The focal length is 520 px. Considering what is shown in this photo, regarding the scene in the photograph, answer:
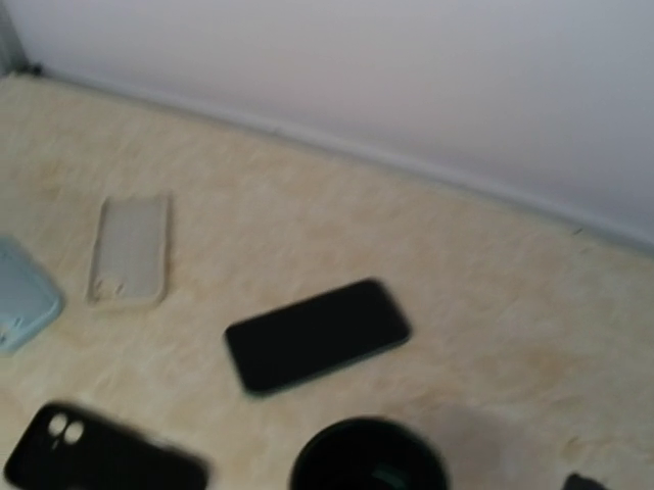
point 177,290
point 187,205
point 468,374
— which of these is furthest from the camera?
point 187,205

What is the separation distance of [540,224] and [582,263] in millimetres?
63

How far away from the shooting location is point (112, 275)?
484mm

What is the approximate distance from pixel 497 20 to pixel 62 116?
58.1 centimetres

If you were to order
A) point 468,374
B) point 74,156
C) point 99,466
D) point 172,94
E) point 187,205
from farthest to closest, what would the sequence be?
point 172,94 > point 74,156 > point 187,205 > point 468,374 > point 99,466

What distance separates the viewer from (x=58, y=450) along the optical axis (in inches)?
14.18

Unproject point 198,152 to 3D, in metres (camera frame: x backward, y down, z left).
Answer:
(-0.613, -0.112, 0.148)

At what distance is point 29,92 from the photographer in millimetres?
742

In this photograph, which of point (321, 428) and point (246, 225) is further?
point (246, 225)

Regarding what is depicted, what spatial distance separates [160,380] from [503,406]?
275 mm

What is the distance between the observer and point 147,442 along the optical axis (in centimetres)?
36.8

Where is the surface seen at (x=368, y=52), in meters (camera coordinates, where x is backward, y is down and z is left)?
(-0.527, -0.203, -0.049)

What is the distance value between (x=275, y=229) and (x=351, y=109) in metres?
0.175

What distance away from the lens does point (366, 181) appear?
0.569 meters

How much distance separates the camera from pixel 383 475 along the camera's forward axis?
1.099 ft

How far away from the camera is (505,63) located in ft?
1.527

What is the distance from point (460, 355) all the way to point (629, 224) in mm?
263

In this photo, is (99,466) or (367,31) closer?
(99,466)

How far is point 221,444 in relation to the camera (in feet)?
1.217

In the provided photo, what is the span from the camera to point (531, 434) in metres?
0.369

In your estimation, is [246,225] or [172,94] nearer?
[246,225]

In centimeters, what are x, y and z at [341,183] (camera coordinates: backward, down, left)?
(-56.7, -6.8, -2.2)
